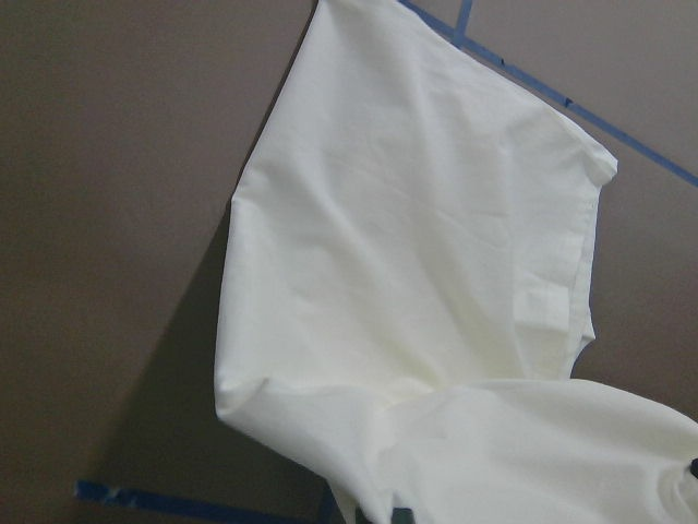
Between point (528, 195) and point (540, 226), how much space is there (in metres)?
0.028

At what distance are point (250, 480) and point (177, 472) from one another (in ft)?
0.151

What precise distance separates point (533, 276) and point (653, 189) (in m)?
0.197

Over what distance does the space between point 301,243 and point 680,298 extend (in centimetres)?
40.5

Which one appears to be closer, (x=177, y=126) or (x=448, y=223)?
(x=177, y=126)

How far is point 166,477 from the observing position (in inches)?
12.08

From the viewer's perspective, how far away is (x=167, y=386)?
314 millimetres

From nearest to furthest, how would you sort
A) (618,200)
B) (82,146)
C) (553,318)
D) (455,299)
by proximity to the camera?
1. (82,146)
2. (455,299)
3. (553,318)
4. (618,200)

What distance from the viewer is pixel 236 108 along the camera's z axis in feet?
1.148

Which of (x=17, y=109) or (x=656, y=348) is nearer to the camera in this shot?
(x=17, y=109)

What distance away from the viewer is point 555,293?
427 mm

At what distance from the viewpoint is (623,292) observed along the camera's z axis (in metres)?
0.481

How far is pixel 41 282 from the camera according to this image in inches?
11.60

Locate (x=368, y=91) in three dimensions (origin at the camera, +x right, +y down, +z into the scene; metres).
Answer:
(0.014, -0.131, 0.382)

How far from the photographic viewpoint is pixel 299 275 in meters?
0.344

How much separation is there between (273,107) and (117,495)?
0.264 m

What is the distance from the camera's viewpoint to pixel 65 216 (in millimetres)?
304

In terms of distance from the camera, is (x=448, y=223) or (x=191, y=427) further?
(x=448, y=223)

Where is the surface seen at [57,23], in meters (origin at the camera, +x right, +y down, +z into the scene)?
(-0.180, -0.149, 0.311)

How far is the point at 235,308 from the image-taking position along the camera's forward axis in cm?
31.4

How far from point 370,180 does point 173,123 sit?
0.140m

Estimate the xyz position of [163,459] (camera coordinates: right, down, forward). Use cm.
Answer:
(-11.3, 11.8, 30.7)

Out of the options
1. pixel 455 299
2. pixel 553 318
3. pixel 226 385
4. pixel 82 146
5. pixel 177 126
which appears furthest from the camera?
pixel 553 318
